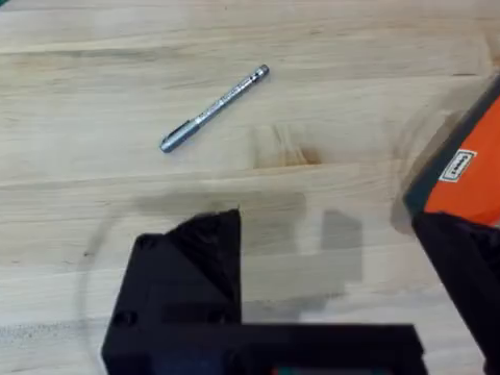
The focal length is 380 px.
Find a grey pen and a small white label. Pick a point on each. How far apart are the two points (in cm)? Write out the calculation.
Grey pen: pixel (193, 125), depth ≈ 39.4 cm
Small white label: pixel (460, 160), depth ≈ 36.9 cm
Gap across the image ≈ 26.7 cm
Depth gap = 39.4 − 36.9 = 2.5 cm
Total distance = √(gap across the image² + depth gap²) = √(26.7² + 2.5²) = 26.8 cm
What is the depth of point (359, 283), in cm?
40.2
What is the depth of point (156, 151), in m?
0.397
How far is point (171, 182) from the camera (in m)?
0.395
